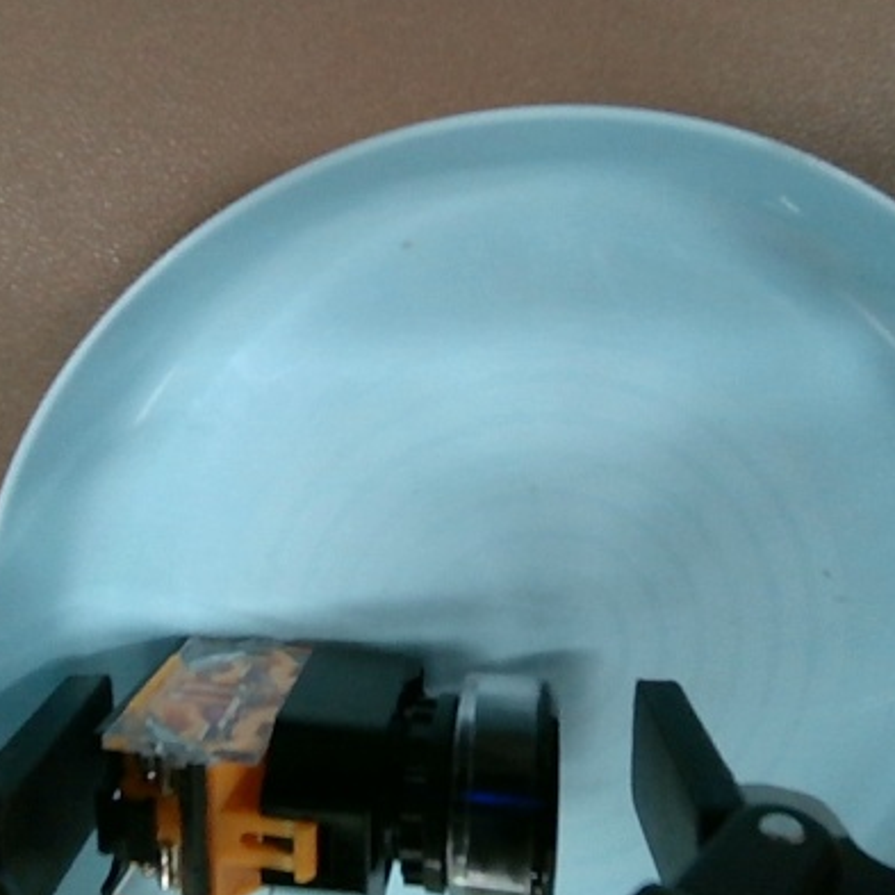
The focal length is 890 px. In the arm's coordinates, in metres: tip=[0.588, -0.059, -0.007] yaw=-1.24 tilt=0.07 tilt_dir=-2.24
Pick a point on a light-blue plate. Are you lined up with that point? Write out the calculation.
Light-blue plate: at (590, 397)
Where the gripper would land: (373, 728)
Offset right in the image ~ 0.038 m
Offset up in the image ~ 0.063 m
Image right, in the arm's axes = (cos(yaw), sin(yaw)) = (cos(-1.24), sin(-1.24)) = (0.325, -0.946)
Image up, in the arm's axes = (-sin(yaw), cos(yaw)) = (0.946, 0.325)
Move = offset right * image right + offset up * image up = 0.038 * (0.325, -0.946) + 0.063 * (0.946, 0.325) = (0.072, -0.015) m
Target = tip + move = (0.588, -0.059) + (0.072, -0.015) = (0.660, -0.074) m
Distance to move = sqrt(0.072**2 + (-0.015)**2) = 0.074 m
Lined up (within 0.02 m)? 0.074 >= 0.02, so no
